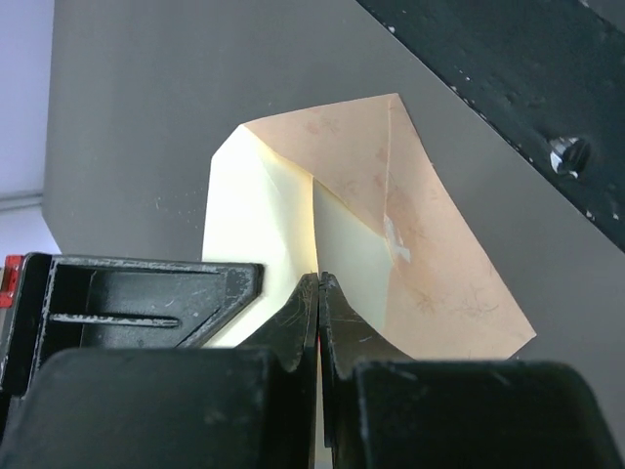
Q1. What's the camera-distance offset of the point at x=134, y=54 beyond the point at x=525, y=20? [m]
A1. 0.238

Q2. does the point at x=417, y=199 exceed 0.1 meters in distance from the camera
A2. Yes

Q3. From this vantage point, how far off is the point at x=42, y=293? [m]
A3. 0.144

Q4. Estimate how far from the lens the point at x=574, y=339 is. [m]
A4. 0.200

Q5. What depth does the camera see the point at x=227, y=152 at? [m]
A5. 0.155

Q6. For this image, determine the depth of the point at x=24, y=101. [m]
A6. 0.655

